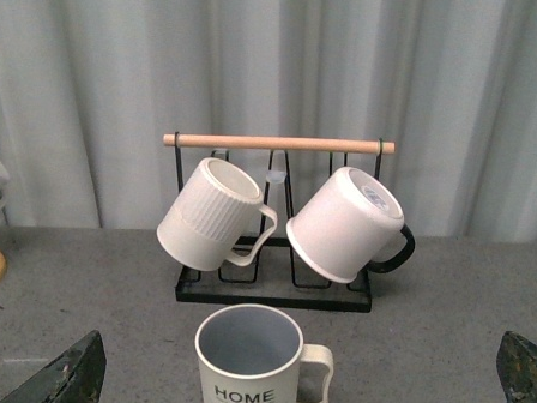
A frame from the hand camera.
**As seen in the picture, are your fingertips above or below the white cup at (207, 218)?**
Below

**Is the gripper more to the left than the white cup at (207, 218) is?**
No

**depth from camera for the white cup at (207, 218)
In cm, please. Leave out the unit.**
48.1

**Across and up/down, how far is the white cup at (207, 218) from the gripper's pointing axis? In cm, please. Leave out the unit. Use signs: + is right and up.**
(-5.4, -15.6)

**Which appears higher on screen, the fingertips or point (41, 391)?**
The fingertips

